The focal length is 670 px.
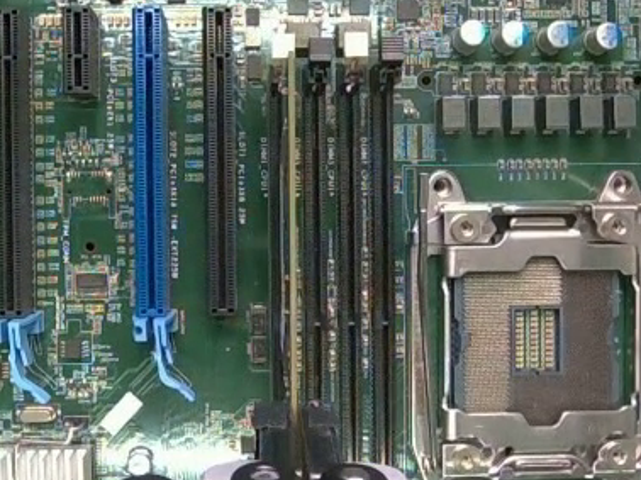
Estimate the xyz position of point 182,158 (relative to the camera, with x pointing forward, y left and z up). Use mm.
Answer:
(199, 42, 25)

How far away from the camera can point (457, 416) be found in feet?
0.689

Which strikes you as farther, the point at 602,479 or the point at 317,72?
the point at 602,479

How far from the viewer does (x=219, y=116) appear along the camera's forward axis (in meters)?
0.196

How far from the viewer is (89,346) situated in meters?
0.199

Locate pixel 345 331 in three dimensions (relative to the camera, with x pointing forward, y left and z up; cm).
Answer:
(20.6, -0.7, -2.8)

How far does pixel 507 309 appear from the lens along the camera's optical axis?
0.694 ft

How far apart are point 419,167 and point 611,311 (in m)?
0.074

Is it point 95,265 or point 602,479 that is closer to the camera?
point 95,265

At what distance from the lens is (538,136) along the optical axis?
0.695ft

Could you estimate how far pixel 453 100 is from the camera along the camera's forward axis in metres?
0.204

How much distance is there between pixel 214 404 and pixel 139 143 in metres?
0.082

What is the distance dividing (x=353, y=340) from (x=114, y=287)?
74mm

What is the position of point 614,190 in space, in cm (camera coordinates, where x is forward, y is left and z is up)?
(21.5, -9.0, 1.5)

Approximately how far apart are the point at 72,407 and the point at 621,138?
189mm

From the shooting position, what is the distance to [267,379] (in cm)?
20.6

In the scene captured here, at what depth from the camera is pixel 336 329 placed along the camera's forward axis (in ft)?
0.675

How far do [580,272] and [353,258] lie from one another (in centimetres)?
7.0

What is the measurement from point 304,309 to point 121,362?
5.8 centimetres

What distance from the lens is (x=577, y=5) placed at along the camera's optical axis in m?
0.211

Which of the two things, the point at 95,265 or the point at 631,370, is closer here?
the point at 95,265
